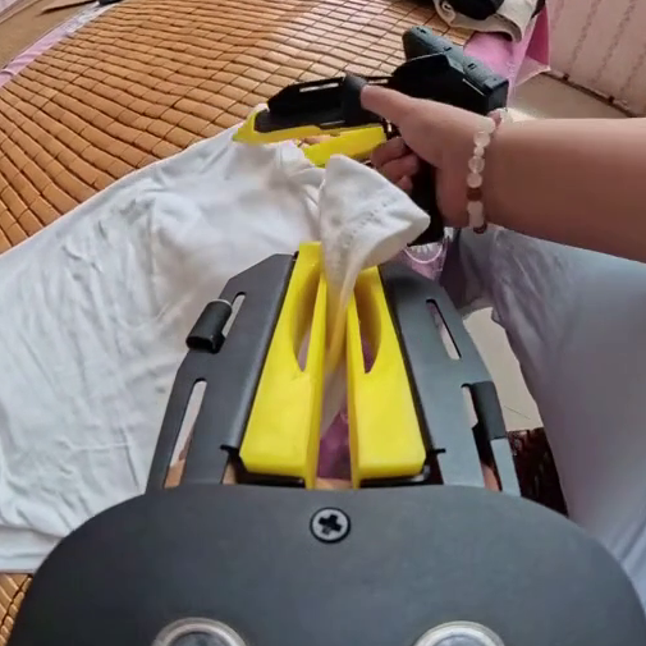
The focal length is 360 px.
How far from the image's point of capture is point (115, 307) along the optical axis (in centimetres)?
29.7

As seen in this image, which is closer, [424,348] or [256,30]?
[424,348]

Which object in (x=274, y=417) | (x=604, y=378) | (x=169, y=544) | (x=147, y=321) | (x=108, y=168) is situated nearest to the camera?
(x=169, y=544)

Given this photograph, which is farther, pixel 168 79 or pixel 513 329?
pixel 168 79

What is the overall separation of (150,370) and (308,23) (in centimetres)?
56.0

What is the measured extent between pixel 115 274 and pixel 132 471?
0.575ft

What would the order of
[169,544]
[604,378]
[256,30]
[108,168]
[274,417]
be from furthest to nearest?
[256,30]
[108,168]
[604,378]
[274,417]
[169,544]

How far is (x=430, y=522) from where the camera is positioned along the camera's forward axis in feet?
0.173

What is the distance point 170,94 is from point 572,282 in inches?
20.71

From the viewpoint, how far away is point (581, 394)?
0.762ft

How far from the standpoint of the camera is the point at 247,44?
43.7 centimetres

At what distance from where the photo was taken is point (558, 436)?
0.835ft

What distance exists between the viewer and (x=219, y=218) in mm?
322

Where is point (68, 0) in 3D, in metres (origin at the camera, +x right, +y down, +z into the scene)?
(-0.816, -0.906, 0.633)

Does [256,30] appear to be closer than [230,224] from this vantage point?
No

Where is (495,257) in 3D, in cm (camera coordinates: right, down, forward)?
(16.4, -5.7, 31.4)

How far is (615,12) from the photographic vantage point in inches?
27.94

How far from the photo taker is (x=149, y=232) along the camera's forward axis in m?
0.323

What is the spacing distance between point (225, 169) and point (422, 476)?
1.142 feet

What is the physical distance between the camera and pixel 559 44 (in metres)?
0.968

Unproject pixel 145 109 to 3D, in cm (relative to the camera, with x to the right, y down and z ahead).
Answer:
(-24.8, -27.4, 39.5)

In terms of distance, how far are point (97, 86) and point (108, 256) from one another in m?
0.358

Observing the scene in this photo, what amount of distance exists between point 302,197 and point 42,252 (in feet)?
0.964
